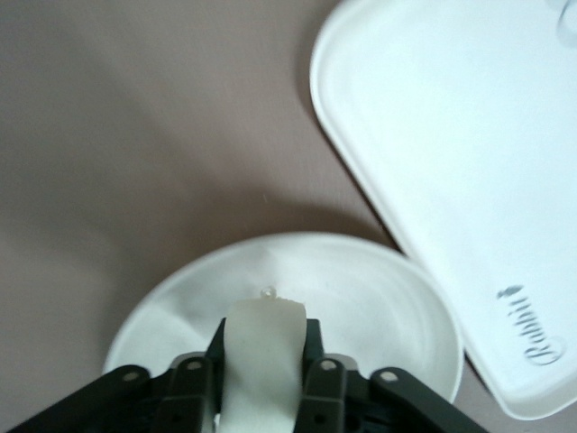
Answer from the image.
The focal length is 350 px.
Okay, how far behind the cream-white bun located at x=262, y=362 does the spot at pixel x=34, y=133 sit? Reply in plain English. Approximately 2.6 centimeters.
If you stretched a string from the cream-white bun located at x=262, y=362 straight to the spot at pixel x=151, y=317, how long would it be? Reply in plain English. Roughly 8.0 centimeters in a straight line.
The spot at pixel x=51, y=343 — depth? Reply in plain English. 18.3 centimeters.
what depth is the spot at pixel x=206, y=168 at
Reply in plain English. Around 16.5 centimeters.
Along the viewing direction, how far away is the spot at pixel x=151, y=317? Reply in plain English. It's about 17.4 centimeters away.
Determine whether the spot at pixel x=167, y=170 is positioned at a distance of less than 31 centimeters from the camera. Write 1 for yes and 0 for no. 1
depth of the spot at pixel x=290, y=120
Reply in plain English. I'd say 16.3 centimeters.
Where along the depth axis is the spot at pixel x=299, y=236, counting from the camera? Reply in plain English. I'd estimate 17.7 centimeters.
